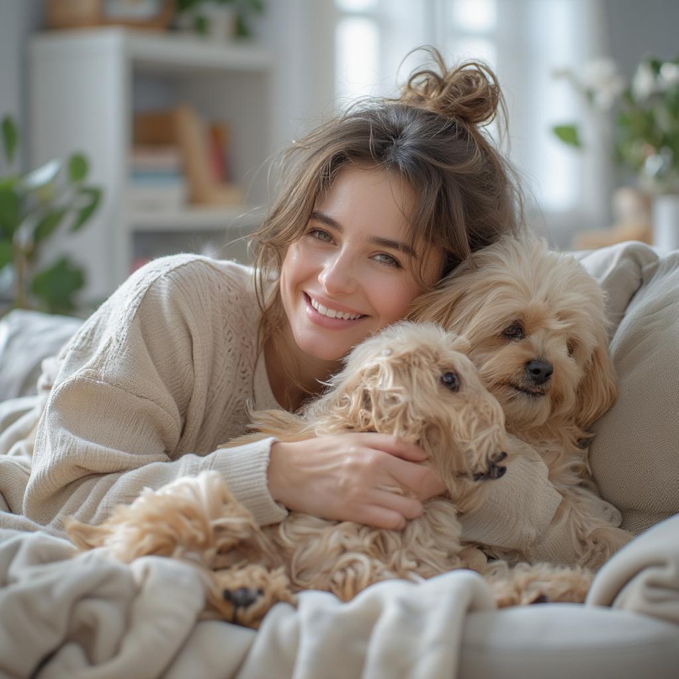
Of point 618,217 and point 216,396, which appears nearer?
point 216,396

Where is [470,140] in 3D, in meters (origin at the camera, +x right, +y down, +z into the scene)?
(0.26, -0.39, 1.76)

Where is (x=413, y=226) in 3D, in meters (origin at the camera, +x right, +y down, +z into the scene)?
(0.13, -0.20, 1.60)

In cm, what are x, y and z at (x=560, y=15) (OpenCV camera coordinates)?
(132, -193, 538)

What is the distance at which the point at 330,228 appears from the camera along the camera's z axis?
1.62 m

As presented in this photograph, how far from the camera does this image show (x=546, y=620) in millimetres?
1078

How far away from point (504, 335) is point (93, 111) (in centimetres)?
255

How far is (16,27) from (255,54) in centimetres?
100

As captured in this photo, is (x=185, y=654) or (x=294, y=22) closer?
(x=185, y=654)

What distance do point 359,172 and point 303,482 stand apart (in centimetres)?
62

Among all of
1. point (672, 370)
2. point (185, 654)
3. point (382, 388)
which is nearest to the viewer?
point (185, 654)

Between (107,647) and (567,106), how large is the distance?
5129 mm

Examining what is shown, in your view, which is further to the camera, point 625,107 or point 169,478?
point 625,107

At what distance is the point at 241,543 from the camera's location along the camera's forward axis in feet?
3.99

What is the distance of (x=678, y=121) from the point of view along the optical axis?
427cm

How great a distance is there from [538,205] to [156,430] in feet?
3.17

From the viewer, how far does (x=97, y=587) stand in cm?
106

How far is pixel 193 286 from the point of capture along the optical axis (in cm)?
165

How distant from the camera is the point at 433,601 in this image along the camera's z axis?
3.51 ft

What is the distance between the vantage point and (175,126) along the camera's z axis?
3.96 m

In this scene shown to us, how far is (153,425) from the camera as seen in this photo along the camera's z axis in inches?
60.2

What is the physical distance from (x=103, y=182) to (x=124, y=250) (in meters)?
0.29

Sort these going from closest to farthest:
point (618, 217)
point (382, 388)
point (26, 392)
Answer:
point (382, 388), point (26, 392), point (618, 217)
